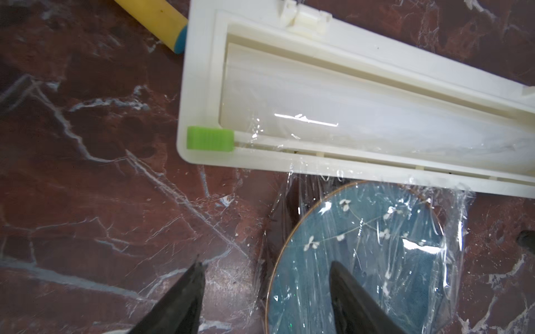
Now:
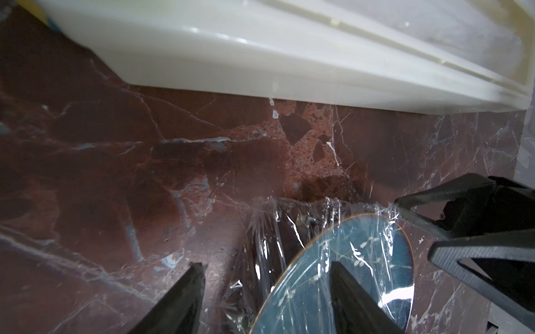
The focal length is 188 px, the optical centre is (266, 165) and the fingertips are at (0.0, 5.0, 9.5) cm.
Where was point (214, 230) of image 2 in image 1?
[254, 183]
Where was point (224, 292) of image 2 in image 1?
[262, 234]
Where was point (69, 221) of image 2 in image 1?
[171, 163]
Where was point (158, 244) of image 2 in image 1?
[218, 187]
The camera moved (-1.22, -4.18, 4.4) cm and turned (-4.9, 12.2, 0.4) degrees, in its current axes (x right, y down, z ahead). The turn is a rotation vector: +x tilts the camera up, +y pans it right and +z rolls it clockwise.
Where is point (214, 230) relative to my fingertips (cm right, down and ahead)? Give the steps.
Same point in image 1: (254, 183)
Lens distortion: small
Without the rotation = (254, 183) rotated by (4.9, -12.2, -0.4) degrees = (213, 167)
Disparity in y = 167 − 230 = -63 px
Pixels from centre = 167 − 165 = 2 px
Depth = (focal length × move down − pixels from centre × move ahead) ÷ disparity = (188 × (-4.18) − 2 × 4.4) ÷ (-63) = (-785.84 − 8.8) ÷ (-63) = -794.64 ÷ (-63) = 12.6 cm
Right of the camera ≈ -3.5 cm
Down from the camera ≈ 4.0 cm
Offset = (right, down, depth) − fingertips = (-3.5, 4.0, 12.6) − (0.0, 5.0, 9.5) = (-3.5, -1.0, 3.1) cm
Would the fingertips close on that exact spot? no
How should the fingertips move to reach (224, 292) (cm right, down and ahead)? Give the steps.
Same point in image 1: (262, 234)
Lens distortion: small
Without the rotation = (262, 234) rotated by (4.9, -12.2, -0.4) degrees = (222, 218)
Disparity in y = 218 − 292 = -74 px
Pixels from centre = 218 − 165 = 53 px
Depth = (focal length × move down − pixels from centre × move ahead) ÷ disparity = (188 × (-4.18) − 53 × 4.4) ÷ (-74) = (-785.84 − 233.2) ÷ (-74) = -1019.04 ÷ (-74) = 13.8 cm
Right of the camera ≈ -3.1 cm
Down from the camera ≈ 8.7 cm
Offset = (right, down, depth) − fingertips = (-3.1, 8.7, 13.8) − (0.0, 5.0, 9.5) = (-3.1, 3.7, 4.3) cm
Would the fingertips close on that exact spot? no
